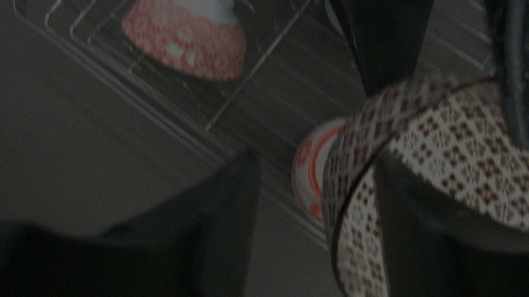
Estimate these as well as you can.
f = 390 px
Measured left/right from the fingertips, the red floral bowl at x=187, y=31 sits 4 inches to the left.
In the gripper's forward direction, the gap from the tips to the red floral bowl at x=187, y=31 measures 7 inches.
